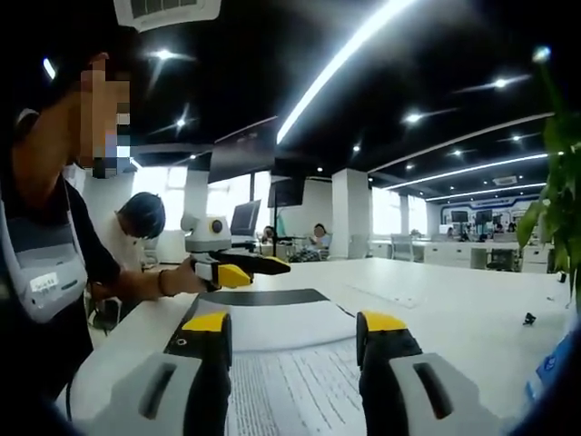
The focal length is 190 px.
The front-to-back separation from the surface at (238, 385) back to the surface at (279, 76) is 6.1 feet.
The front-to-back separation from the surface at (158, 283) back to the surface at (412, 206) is 17.8 feet.
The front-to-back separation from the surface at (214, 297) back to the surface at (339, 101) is 6.7 feet.
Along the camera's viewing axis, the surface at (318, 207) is 17.5 feet out.
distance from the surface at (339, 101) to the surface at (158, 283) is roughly 10.2 feet
